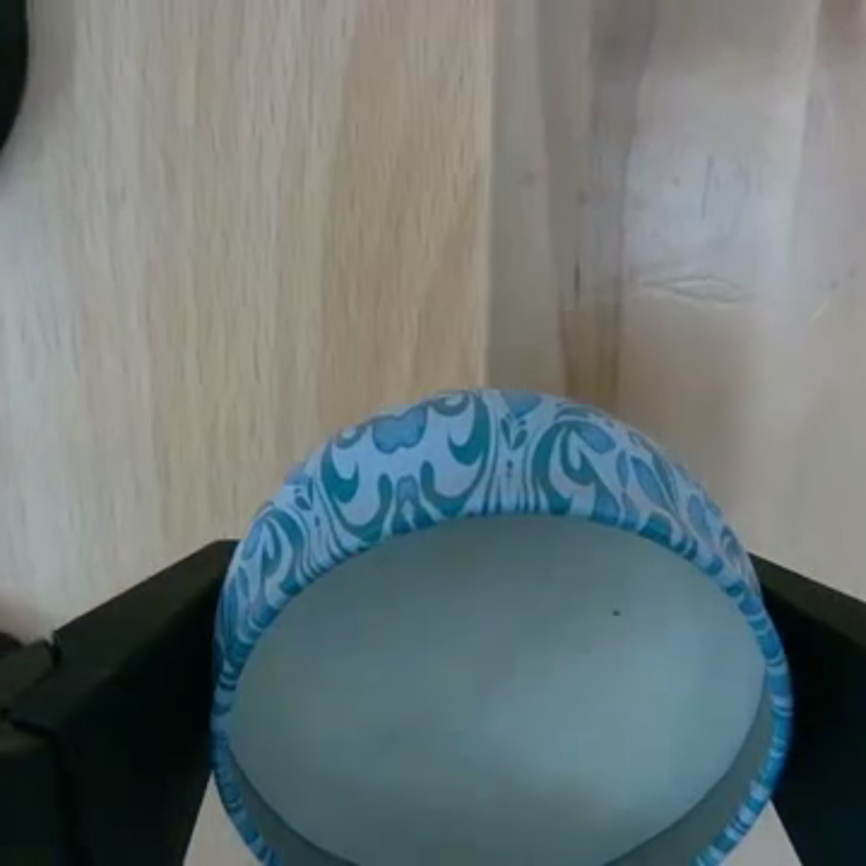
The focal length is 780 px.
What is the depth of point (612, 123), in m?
0.158
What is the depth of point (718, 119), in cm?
15.7
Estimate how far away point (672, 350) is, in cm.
16.9
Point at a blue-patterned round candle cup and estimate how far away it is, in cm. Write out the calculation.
Pixel: (503, 698)
Endpoints: (217, 627), (773, 627)
Size in pixels = 773 - 217 = 556 px
Actual size ≈ 5.5 cm
Depth = focal length · actual size / size in pixels = 780 · 5.5 / 556 = 7.7 cm
